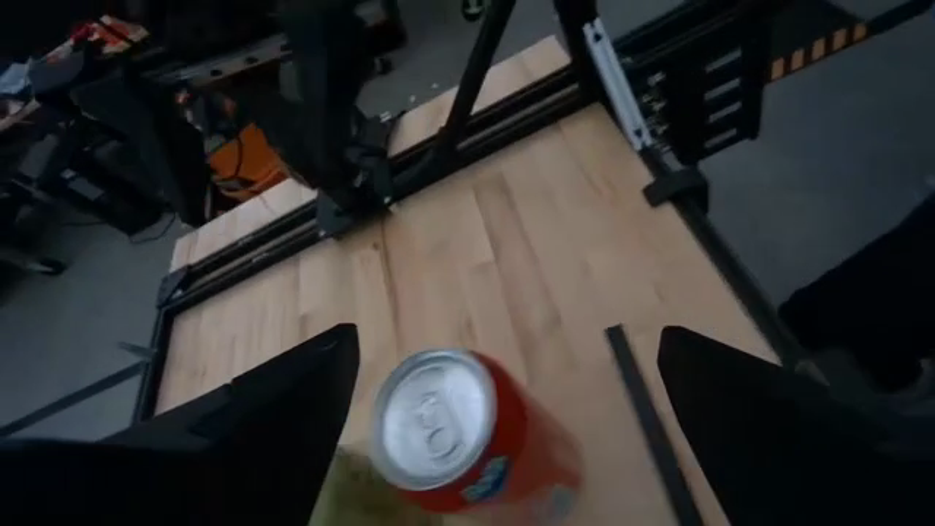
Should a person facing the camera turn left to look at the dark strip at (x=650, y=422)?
yes
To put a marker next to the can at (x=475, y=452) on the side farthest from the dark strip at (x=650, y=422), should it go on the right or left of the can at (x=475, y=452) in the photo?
left
